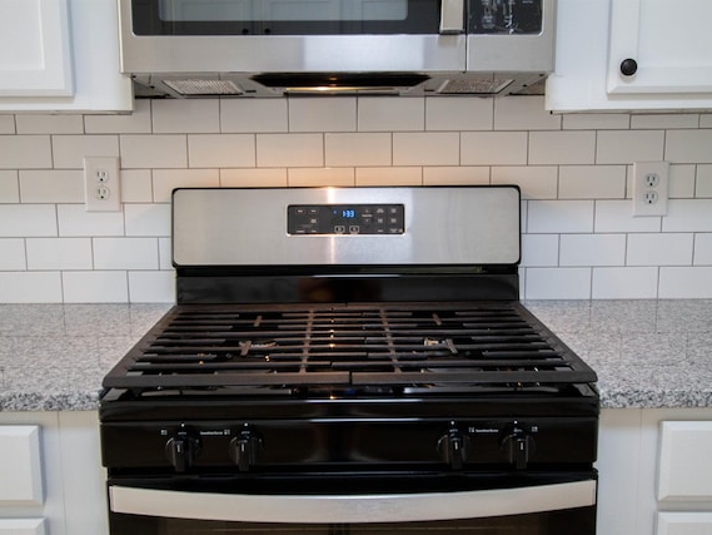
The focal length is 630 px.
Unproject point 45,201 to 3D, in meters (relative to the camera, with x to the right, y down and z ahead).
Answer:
(-0.72, -0.15, 1.46)

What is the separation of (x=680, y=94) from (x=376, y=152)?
0.62 m

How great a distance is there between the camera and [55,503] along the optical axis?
960 millimetres

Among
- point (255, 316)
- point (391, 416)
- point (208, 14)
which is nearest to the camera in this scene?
point (391, 416)

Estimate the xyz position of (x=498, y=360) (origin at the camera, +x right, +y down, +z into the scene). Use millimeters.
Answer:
(230, 149, 1019)

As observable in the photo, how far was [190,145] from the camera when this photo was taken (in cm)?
145

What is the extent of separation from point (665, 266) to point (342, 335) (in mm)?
847

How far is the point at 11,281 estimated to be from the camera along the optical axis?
4.86 ft

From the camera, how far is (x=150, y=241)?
148cm

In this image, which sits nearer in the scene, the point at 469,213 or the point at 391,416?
the point at 391,416

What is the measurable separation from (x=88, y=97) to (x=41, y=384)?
1.75 ft

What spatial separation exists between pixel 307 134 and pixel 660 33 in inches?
29.0

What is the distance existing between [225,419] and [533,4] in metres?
0.86

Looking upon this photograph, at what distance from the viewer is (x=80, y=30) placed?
1136 mm

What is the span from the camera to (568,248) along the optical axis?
1500mm

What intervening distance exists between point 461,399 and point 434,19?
64cm

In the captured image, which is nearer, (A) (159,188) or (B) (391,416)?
(B) (391,416)

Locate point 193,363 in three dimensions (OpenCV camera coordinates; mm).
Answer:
(-262, 155, 1008)

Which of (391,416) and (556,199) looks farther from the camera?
(556,199)

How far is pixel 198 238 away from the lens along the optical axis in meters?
1.40

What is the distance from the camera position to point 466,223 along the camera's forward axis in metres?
1.41

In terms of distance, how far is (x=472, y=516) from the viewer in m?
0.90

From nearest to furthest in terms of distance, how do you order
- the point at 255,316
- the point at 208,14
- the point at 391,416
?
the point at 391,416, the point at 208,14, the point at 255,316
